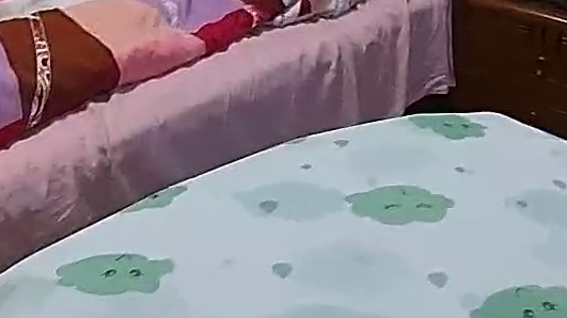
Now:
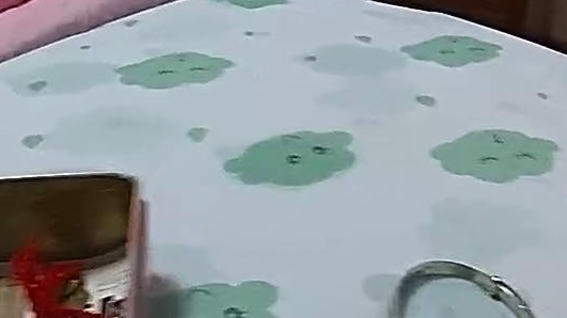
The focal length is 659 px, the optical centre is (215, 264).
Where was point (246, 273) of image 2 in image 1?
out of view
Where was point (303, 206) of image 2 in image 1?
out of view
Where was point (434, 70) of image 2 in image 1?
out of view
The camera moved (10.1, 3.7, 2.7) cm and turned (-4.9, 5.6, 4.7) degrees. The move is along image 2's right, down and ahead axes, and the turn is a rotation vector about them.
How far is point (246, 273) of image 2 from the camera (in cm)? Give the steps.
Match in image 1: out of view, so can't triangulate
Estimated depth ≈ 26.6 cm
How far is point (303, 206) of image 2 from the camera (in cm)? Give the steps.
Match in image 1: out of view, so can't triangulate
Estimated depth ≈ 29.6 cm
